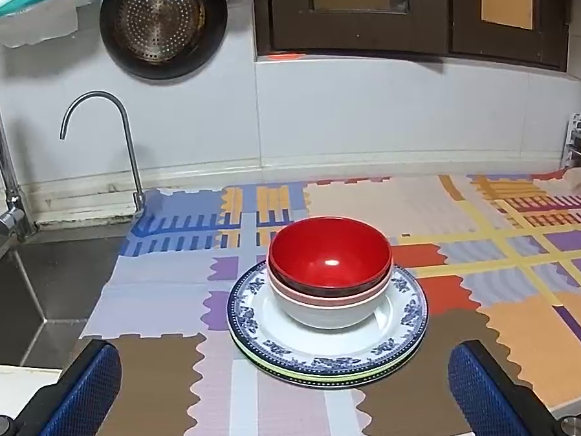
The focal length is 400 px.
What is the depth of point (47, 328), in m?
0.720
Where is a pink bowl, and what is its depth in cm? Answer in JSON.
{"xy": [280, 287], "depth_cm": 37.1}
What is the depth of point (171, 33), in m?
0.586
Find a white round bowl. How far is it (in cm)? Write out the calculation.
Location: (341, 317)
Endpoints: (280, 307), (376, 308)
Size in the image = sqrt((376 - 280)^2 + (308 - 307)^2) = 96 px
Physical size ≈ 9.4 cm
Distance = focal length * physical size / size in the image = 400 * 9.4 / 96 = 39.2 cm
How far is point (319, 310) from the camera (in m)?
0.359
